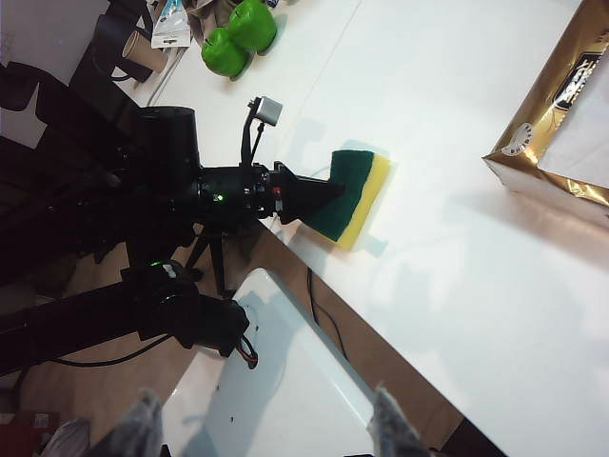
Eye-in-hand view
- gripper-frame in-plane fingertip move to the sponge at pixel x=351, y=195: Right: 0.05 m; down: 0.14 m.
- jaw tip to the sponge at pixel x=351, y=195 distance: 0.39 m.
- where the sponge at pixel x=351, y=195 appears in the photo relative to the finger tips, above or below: Above.
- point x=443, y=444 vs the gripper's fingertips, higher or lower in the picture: Lower.
